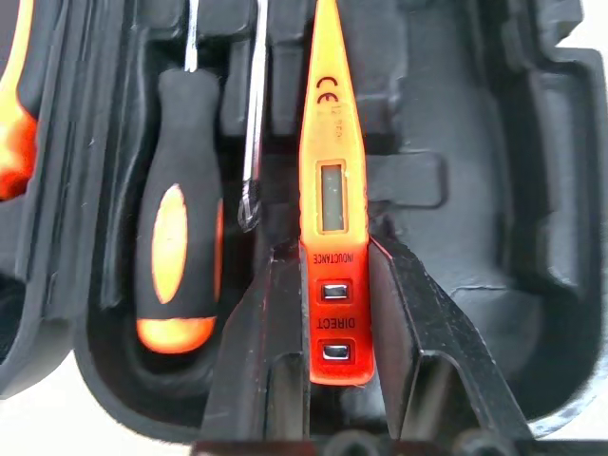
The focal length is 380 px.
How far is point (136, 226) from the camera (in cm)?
10.7
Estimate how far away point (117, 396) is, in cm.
9.2
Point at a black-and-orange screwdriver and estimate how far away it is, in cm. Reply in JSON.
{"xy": [178, 275], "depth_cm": 9.9}
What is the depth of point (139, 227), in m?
0.10
